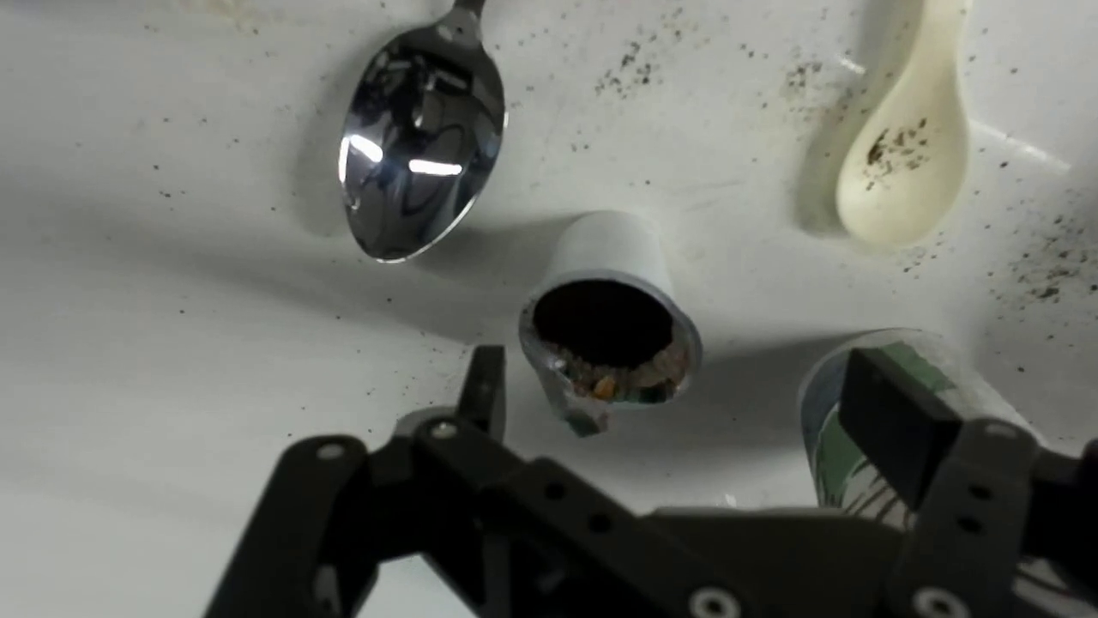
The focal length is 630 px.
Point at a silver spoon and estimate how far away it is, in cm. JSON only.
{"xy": [425, 123], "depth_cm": 15.5}
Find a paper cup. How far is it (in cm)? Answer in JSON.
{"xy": [607, 333], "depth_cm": 19.1}
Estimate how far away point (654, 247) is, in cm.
19.0
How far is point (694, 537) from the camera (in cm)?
8.9
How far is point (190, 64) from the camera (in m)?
0.176
